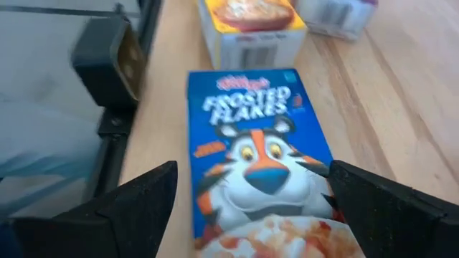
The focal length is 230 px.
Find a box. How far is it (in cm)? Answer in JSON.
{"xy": [254, 29], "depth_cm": 17.1}
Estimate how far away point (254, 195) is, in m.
0.096
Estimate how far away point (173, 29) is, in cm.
23.3
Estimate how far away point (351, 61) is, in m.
0.221
